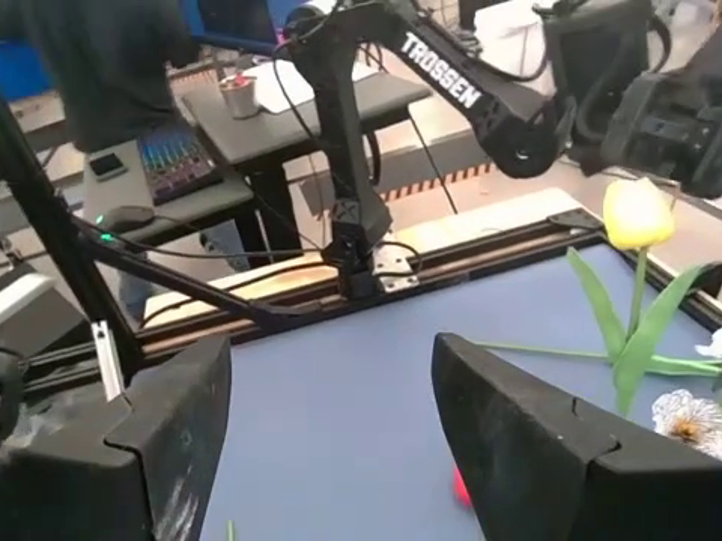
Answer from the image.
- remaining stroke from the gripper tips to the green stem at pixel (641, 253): 194 millimetres
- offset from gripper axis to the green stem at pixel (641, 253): right: 210 millimetres, then down: 40 millimetres
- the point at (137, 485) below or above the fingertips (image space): below
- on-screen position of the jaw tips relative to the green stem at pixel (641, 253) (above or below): below
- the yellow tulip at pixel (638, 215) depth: 288 millimetres
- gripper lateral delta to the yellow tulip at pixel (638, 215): right: 197 millimetres
